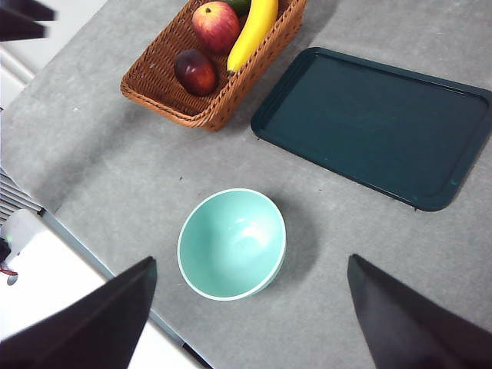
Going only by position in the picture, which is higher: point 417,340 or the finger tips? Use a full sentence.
In the picture, the finger tips appear higher than point 417,340.

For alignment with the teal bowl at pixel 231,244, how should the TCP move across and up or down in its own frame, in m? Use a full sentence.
The in-plane displacement from the gripper axis to the teal bowl at pixel 231,244 amounts to 0.025 meters to the left and 0.144 meters down.

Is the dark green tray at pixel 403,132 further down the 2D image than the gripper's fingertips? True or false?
False.

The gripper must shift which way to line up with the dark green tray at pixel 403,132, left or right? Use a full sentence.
With respect to the fingers, the dark green tray at pixel 403,132 is located on the right.

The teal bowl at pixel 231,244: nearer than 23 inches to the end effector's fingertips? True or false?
True.

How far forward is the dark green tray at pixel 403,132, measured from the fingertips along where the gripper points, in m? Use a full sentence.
In the gripper's forward direction, the gap from the tips to the dark green tray at pixel 403,132 measures 0.292 meters.

